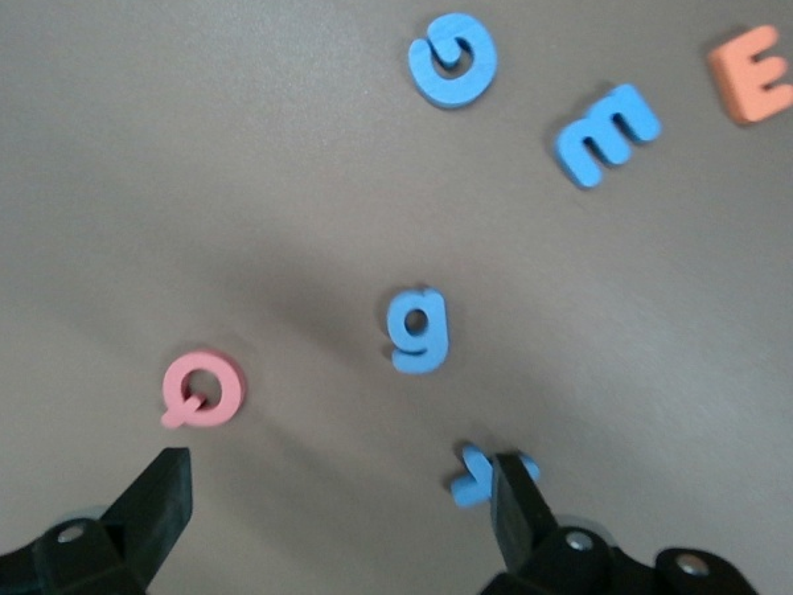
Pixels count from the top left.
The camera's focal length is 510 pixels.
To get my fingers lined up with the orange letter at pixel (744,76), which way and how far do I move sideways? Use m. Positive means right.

0.150

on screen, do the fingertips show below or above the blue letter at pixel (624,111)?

below

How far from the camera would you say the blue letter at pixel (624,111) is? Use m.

0.194

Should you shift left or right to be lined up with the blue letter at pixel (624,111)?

right

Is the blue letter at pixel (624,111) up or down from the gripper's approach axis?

up

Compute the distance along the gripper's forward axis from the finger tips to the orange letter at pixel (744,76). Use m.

0.040

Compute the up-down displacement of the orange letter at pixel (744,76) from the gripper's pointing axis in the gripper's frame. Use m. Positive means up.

0.138

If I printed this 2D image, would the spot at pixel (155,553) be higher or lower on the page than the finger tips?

lower

